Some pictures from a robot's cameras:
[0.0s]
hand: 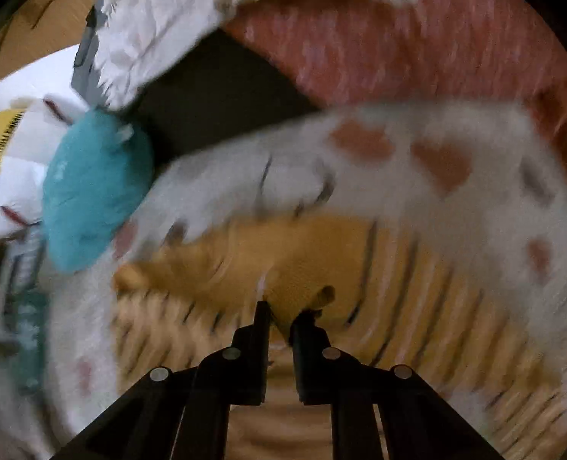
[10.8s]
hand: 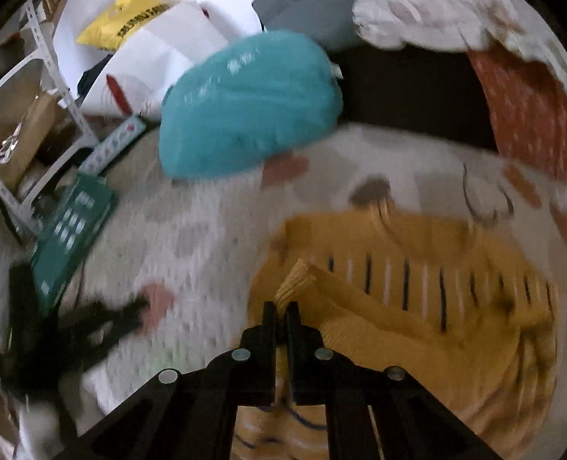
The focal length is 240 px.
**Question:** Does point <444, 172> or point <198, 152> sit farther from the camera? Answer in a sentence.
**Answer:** Point <198, 152> is further.

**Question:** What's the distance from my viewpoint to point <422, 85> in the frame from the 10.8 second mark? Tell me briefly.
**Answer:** Approximately 33.8 cm.

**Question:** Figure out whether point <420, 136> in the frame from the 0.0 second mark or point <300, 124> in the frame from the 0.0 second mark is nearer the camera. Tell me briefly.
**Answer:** Closer: point <420, 136> in the frame from the 0.0 second mark

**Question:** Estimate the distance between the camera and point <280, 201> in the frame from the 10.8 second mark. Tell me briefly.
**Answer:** Approximately 37.8 cm.

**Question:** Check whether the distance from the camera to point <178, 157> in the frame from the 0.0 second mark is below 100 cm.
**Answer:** Yep

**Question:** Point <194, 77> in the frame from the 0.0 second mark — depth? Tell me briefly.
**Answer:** Maybe 31.8 cm.

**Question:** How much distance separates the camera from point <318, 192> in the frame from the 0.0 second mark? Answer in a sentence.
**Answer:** I'd estimate 28.7 cm.

